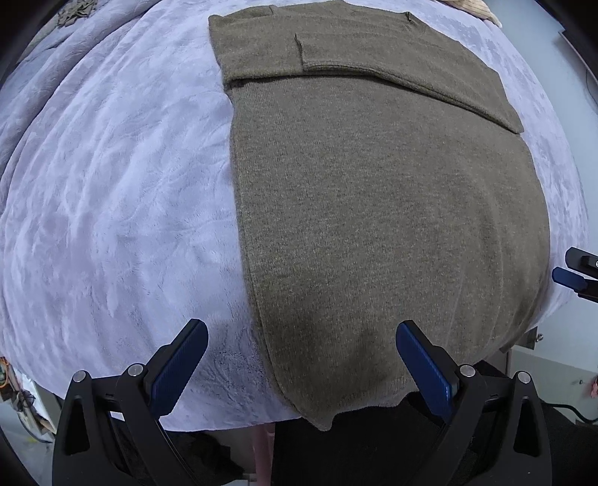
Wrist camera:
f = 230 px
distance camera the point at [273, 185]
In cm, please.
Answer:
15.7cm
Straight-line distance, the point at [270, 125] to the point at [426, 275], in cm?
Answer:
17.0cm
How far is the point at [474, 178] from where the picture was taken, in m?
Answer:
0.171m
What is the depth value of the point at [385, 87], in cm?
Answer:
17.7cm
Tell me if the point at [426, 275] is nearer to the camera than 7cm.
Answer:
no
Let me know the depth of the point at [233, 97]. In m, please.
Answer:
0.167m
